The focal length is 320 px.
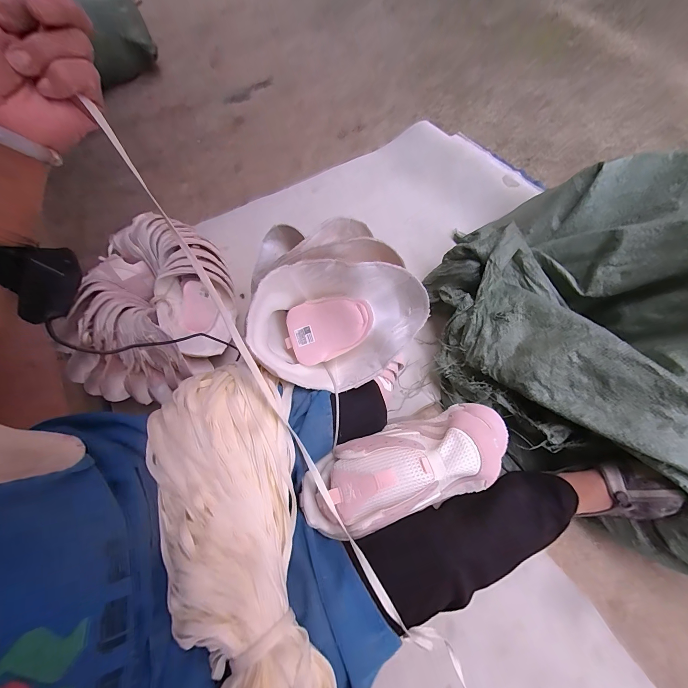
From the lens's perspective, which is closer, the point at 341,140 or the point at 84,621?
the point at 84,621

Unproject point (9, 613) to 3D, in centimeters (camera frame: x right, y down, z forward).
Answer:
(-19.9, 16.1, 19.1)

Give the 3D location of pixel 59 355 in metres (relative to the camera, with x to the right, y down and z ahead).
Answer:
(-0.734, 0.029, 0.826)

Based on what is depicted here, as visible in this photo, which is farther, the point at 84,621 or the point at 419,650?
the point at 419,650

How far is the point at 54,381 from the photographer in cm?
86.0

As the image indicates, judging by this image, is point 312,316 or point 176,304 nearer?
point 312,316

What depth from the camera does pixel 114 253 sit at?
0.818 metres

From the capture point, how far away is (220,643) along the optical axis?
25.3 cm

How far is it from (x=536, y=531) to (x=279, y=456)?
1.248 feet

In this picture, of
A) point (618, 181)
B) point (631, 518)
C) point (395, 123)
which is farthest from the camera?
point (395, 123)

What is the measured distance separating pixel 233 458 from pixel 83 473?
0.402ft

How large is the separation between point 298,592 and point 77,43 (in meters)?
0.482

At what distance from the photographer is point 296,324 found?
44.8 centimetres

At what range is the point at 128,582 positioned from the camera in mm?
248

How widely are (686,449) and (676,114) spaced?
1.214 m

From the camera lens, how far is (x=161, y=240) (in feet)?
2.549

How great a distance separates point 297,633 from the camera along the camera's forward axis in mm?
268

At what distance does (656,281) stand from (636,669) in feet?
2.241

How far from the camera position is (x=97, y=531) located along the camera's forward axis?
24.6 centimetres

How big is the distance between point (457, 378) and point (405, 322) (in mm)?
332

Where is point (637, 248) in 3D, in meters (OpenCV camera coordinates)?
(0.556, -0.181, 0.605)

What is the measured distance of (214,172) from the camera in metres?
1.062

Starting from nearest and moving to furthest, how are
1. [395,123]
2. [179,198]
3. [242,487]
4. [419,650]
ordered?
[242,487] → [419,650] → [179,198] → [395,123]
